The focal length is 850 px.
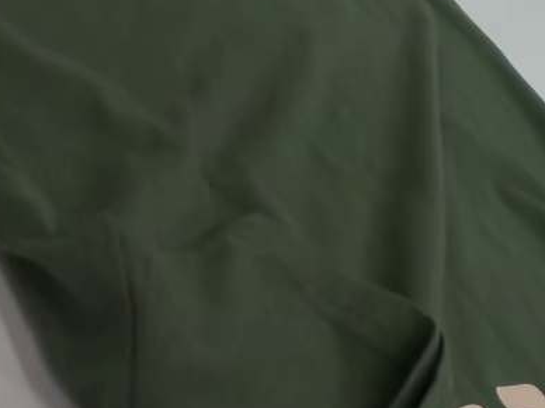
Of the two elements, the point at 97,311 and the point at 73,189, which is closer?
the point at 97,311

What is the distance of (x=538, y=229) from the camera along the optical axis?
0.446 m

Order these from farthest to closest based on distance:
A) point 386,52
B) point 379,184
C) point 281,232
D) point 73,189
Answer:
1. point 386,52
2. point 379,184
3. point 281,232
4. point 73,189

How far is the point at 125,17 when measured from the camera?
0.360m

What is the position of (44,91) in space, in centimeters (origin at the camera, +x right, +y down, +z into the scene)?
(-7.7, -3.8, 29.2)

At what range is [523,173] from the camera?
48.4cm

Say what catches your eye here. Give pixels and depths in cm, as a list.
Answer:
- cloth (270,142): 35.3 cm

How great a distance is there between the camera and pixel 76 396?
8.39 inches

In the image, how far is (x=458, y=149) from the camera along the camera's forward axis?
46.1 centimetres

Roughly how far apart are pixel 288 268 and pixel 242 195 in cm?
3.6

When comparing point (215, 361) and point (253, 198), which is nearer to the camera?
point (215, 361)

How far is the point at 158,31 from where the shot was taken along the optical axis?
1.208ft

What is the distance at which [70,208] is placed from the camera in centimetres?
25.7

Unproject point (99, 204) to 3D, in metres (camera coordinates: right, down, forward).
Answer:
(-0.054, 0.000, 0.267)

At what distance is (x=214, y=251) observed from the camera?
0.917ft

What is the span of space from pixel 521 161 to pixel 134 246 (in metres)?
0.326

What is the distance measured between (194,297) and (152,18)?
0.164m

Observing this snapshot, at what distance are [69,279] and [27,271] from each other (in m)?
0.015
